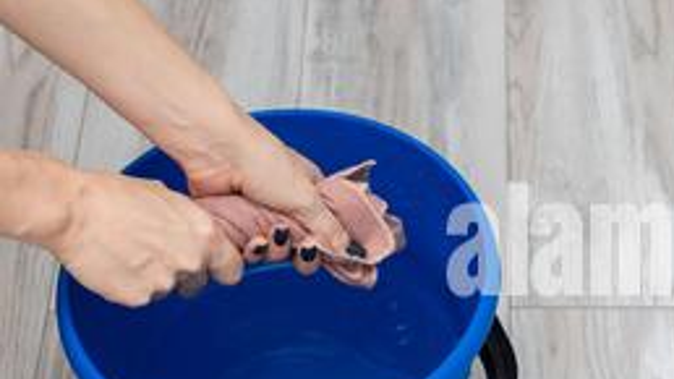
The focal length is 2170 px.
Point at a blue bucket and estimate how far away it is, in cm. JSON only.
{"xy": [309, 377], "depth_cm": 157.2}
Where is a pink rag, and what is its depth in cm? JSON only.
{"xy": [340, 205], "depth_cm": 141.9}
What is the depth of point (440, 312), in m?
1.534
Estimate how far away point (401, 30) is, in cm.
184.9
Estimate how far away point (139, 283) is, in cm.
130.9
